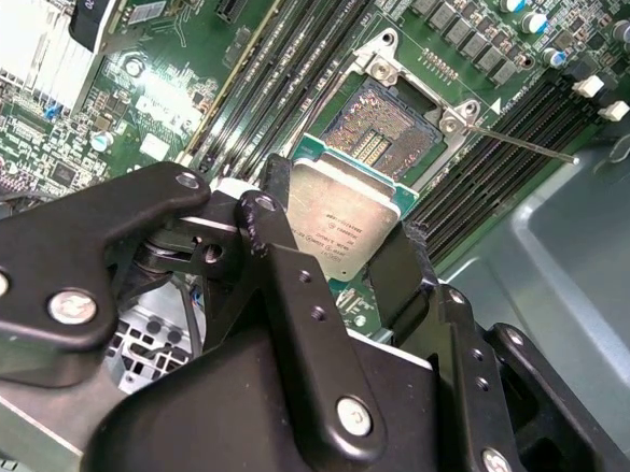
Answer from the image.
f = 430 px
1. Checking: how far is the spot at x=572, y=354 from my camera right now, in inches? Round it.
approx. 7 inches
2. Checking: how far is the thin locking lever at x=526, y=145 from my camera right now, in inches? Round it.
approx. 9 inches
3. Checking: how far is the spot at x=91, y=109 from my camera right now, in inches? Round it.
approx. 9 inches
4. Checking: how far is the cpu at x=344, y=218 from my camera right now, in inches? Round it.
approx. 6 inches
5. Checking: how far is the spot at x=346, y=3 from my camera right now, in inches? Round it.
approx. 8 inches
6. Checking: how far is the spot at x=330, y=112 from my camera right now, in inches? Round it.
approx. 9 inches
